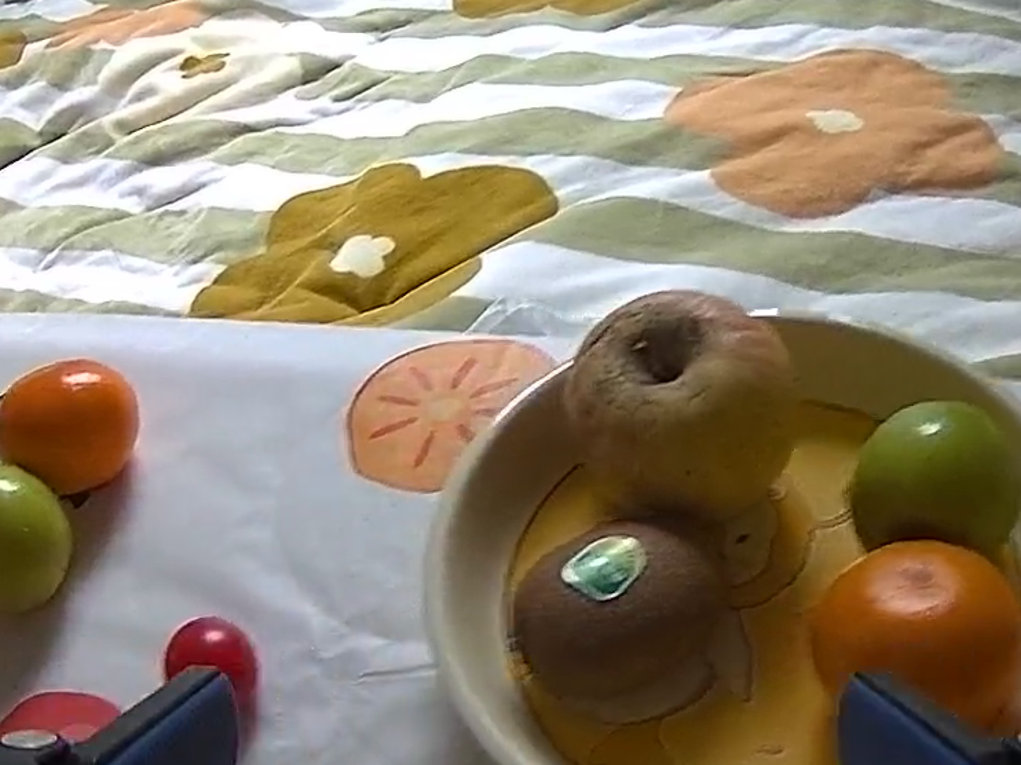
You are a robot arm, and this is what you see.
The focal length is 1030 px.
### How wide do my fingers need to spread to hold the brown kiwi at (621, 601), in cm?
6.0 centimetres

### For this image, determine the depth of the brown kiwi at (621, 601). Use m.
0.274 metres

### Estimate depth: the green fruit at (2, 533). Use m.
0.336 metres

